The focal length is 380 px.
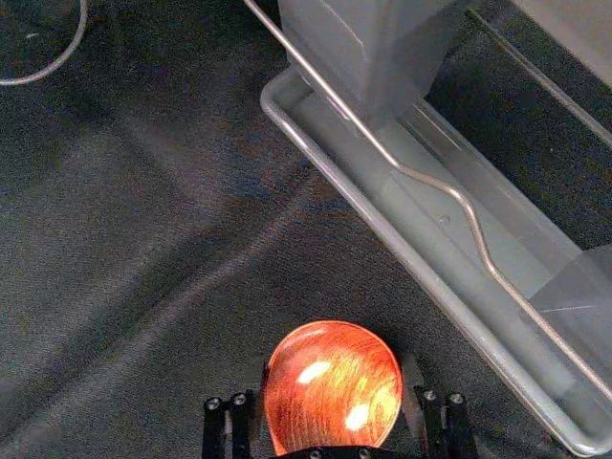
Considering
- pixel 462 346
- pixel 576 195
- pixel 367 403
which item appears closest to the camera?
pixel 367 403

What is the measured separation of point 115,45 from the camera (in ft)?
0.78

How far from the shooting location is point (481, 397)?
0.18 m

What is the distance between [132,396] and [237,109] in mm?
170

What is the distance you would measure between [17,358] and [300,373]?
6.13 inches

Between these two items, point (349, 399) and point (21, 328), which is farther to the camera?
point (21, 328)

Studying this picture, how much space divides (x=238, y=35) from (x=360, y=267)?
16.4 cm

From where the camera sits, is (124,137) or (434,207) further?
(124,137)

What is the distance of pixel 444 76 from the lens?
22.8 cm

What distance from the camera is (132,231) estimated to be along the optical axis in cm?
21.2

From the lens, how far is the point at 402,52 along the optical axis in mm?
123

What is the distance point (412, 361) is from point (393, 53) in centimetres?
13.2

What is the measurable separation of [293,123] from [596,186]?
0.17m

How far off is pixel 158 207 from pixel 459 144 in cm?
16.9

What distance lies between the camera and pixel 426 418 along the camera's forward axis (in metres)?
0.13

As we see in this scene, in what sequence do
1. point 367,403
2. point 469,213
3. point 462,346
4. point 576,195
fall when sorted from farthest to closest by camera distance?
point 576,195
point 462,346
point 367,403
point 469,213

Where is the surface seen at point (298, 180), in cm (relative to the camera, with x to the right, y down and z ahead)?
(-0.4, -2.9, 21.4)

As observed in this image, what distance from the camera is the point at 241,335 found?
0.20 m

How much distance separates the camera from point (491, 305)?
17.9 centimetres

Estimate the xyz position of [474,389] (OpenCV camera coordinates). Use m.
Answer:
(0.083, 0.078, 0.184)

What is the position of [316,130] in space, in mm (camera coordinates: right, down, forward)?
(6, -55, 207)

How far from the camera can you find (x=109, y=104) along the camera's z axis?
9.03 inches

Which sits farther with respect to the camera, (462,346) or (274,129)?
(274,129)
